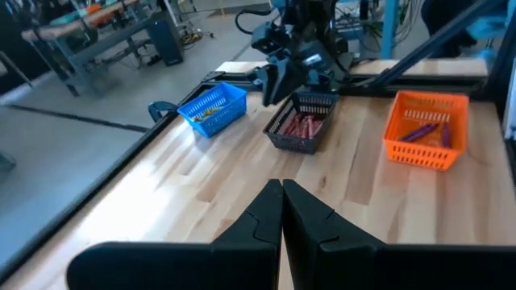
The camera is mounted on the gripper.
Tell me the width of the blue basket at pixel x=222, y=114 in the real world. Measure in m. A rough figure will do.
My estimate is 0.16m.
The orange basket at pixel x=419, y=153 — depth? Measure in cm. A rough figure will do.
About 42cm from the camera.
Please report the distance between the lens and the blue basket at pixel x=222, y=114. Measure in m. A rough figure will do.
About 0.63m from the camera.
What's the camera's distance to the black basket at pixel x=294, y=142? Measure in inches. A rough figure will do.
The camera is 20in from the black basket at pixel x=294, y=142.
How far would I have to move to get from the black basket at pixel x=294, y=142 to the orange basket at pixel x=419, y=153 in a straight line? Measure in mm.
Somewhere around 210mm.
